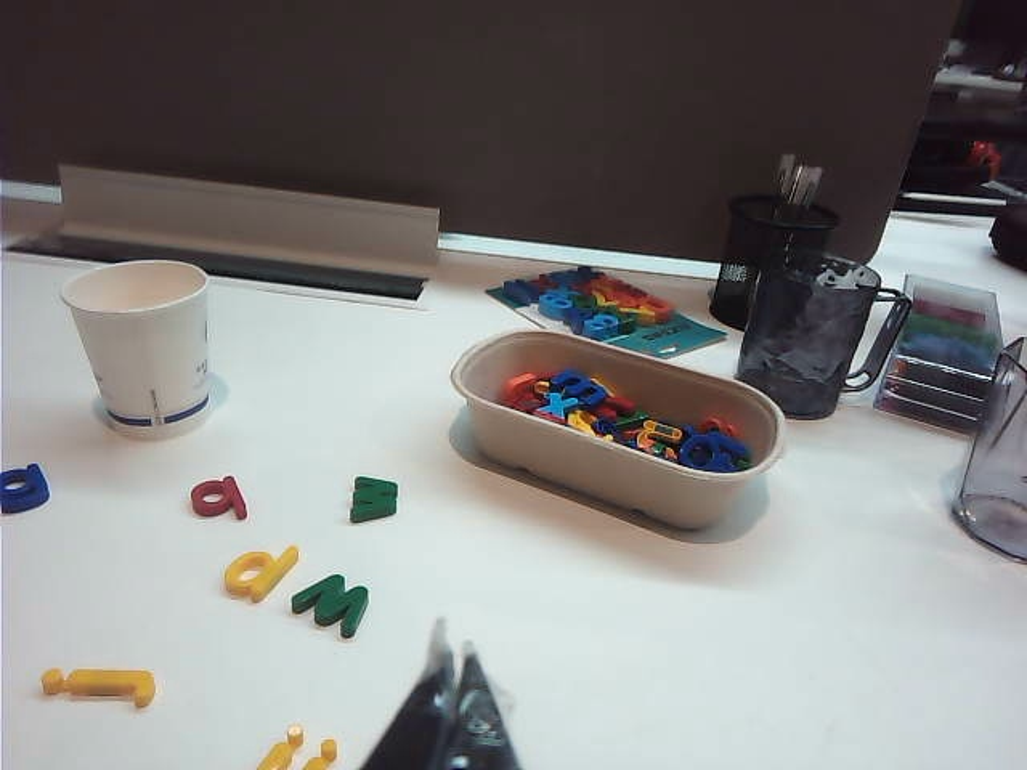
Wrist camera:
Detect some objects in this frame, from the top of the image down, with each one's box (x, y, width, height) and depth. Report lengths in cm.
1. black mesh pen holder: [709, 196, 130, 134]; 60.3 cm
2. dark transparent mug: [737, 252, 174, 167]; 47.4 cm
3. white paper cup: [61, 260, 149, 178]; 37.8 cm
4. clear plastic box: [875, 274, 126, 159]; 50.9 cm
5. beige plastic tray: [451, 330, 334, 198]; 37.1 cm
6. green letter: [350, 476, 48, 47]; 38.3 cm
7. yellow letter: [225, 545, 73, 58]; 33.2 cm
8. green letter: [292, 574, 77, 64]; 32.0 cm
9. yellow letter: [42, 669, 114, 38]; 27.5 cm

